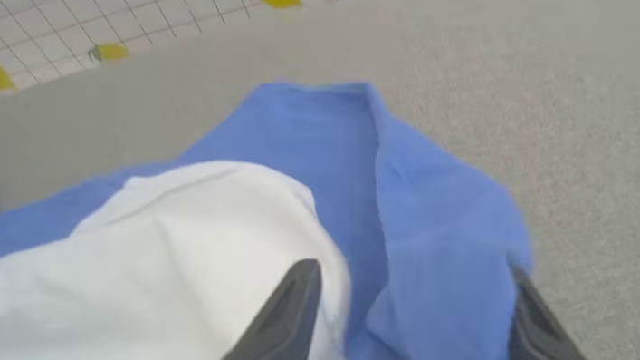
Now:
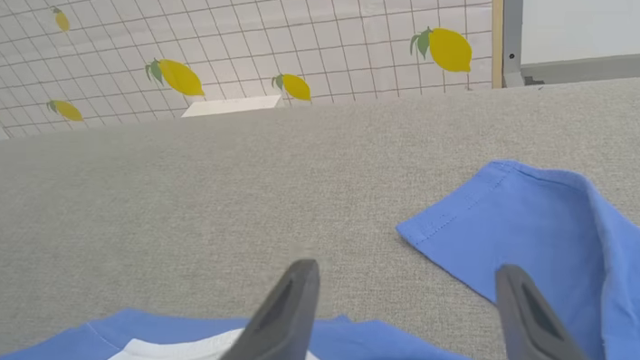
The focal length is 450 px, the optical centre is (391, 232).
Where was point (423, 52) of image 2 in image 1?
out of view
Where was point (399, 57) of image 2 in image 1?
[222, 3]
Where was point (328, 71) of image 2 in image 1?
[149, 32]
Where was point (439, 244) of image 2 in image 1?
hidden
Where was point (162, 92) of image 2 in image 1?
out of view
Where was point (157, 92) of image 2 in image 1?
out of view
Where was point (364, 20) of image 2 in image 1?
out of view
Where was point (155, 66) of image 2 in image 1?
out of view
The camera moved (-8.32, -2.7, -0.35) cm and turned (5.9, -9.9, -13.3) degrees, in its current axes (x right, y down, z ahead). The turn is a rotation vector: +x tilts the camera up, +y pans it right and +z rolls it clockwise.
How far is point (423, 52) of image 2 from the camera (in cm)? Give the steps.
Same point in image 1: out of view, so can't triangulate
Depth: about 88.0 cm
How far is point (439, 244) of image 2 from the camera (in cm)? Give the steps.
Same point in image 1: hidden, so can't triangulate
Depth: about 27.1 cm
